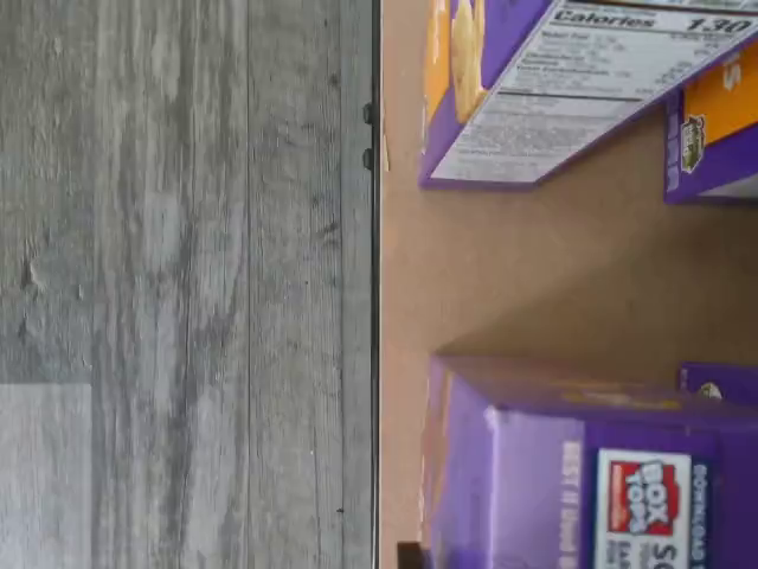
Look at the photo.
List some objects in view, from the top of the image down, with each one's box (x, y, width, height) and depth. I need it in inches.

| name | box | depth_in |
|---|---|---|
| purple snack box | [419, 0, 339, 188] | 6.8 |
| purple snack box | [664, 44, 94, 160] | 10.6 |
| purple snack box | [679, 363, 79, 45] | 10.5 |

